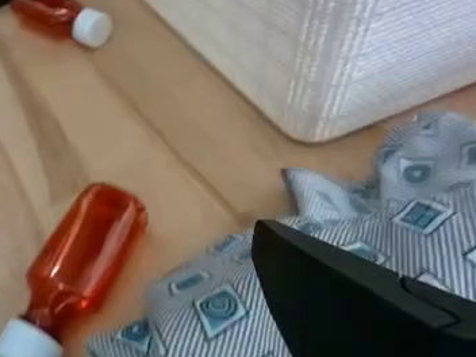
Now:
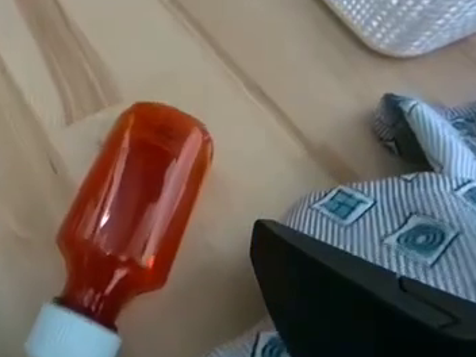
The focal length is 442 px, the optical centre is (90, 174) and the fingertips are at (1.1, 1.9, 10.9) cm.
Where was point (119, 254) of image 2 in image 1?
[68, 287]
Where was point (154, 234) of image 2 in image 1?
[96, 274]
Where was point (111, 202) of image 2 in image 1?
[66, 251]
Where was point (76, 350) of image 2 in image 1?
[29, 352]
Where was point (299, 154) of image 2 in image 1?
[226, 219]
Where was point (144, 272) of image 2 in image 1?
[84, 300]
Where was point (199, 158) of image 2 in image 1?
[135, 221]
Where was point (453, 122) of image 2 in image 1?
[351, 188]
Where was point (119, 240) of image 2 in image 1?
[69, 276]
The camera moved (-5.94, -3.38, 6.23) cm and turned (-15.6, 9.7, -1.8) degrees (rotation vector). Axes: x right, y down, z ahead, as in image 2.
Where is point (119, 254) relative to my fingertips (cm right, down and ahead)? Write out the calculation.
Match in image 1: (68, 287)
Lens distortion: small
Without the rotation = (68, 287) rotated by (15.6, -9.7, 1.8) degrees = (-9, 163)
Parallax in x = -9 - 119 = -128 px
Pixels from centre = -9 - 90 = -99 px
Depth = (focal length * move right - pixels from centre * move ahead) / parallax = (442 * (-5.94) - (-99) * 6.23) / (-128) = (-2625.48 - (-616.77)) / (-128) = -2008.71 / (-128) = 15.7 cm
Right of the camera = (x - centre x) * depth / focal length = (119 - 90) * 15.7 / 442 = 1.0 cm
Down from the camera = (y - centre y) * depth / focal length = (254 - 174) * 15.7 / 442 = 2.8 cm
From the fingertips = (right, down, depth) - fingertips = (1.0, 2.8, 15.7) - (1.1, 1.9, 10.9) = (-0.1, 0.9, 4.8) cm
If I closed now, would that point be between the fingertips? no
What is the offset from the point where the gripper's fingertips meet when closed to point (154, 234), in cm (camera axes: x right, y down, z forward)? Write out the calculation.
Match in image 1: (96, 274)
Lens distortion: small
Without the rotation = (96, 274) rotated by (15.6, -9.7, 1.8) degrees = (20, 151)
Parallax in x = 20 - 154 = -134 px
Pixels from centre = 20 - 90 = -70 px
Depth = (focal length * move right - pixels from centre * move ahead) / parallax = (442 * (-5.94) - (-70) * 6.23) / (-134) = (-2625.48 - (-436.1)) / (-134) = -2189.38 / (-134) = 16.3 cm
Right of the camera = (x - centre x) * depth / focal length = (154 - 90) * 16.3 / 442 = 2.4 cm
Down from the camera = (y - centre y) * depth / focal length = (234 - 174) * 16.3 / 442 = 2.2 cm
From the fingertips = (right, down, depth) - fingertips = (2.4, 2.2, 16.3) - (1.1, 1.9, 10.9) = (1.3, 0.3, 5.4) cm
If I closed now, would that point be between the fingertips? no
